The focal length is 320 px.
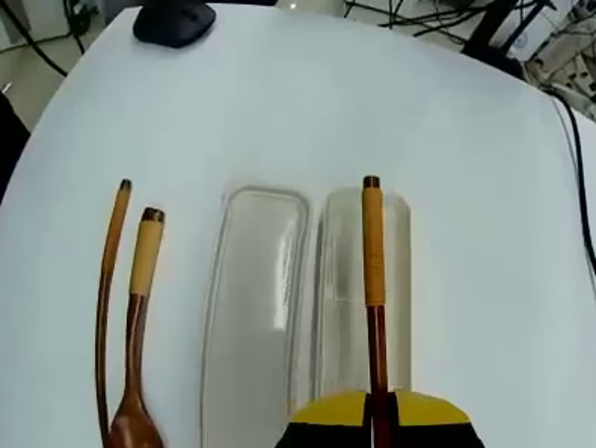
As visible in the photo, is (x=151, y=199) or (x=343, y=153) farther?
(x=343, y=153)

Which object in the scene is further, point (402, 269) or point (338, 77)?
point (338, 77)

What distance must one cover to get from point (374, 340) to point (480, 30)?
602 millimetres

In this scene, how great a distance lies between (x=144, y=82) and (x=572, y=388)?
459 mm

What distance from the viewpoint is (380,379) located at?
108mm

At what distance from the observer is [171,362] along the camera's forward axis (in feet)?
0.55

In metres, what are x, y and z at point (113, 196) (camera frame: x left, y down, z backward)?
(0.135, -0.022, -0.203)

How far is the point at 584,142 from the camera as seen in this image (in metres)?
0.28

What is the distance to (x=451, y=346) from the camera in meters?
0.18

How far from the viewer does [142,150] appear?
8.61 inches

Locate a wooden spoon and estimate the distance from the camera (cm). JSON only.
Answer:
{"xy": [138, 380], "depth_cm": 15.6}

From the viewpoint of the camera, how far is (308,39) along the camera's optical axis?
278 mm

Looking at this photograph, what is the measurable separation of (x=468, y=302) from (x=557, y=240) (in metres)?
0.12

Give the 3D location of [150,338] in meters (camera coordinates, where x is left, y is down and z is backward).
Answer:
(0.093, 0.065, -0.171)

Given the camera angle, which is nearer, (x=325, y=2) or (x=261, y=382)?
(x=261, y=382)

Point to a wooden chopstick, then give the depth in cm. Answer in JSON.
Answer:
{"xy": [374, 305], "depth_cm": 11.7}

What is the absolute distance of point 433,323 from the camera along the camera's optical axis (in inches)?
7.27

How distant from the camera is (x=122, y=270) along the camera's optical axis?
0.18 meters

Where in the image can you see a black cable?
[587, 228]

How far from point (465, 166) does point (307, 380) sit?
204mm
